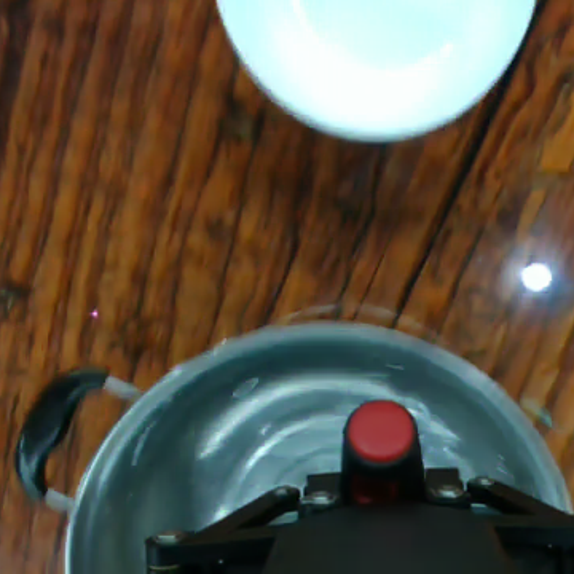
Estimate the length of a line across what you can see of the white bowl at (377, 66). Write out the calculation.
Real size ≈ 12.4 cm
Edge pixels: (249, 70), (503, 70)
Size in the image = 503 - 249 = 254 px
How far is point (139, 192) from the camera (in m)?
0.433
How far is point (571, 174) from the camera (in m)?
0.437
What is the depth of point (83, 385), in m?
0.456
